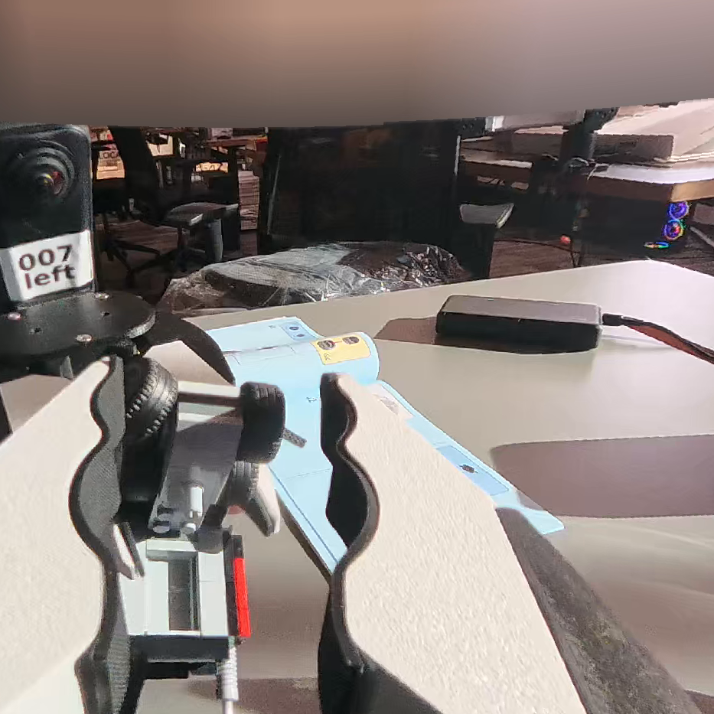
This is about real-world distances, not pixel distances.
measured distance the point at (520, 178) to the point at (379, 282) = 22 inches
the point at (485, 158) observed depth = 66 inches
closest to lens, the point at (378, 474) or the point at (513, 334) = the point at (378, 474)
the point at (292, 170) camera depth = 61 inches
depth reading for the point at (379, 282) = 45 inches
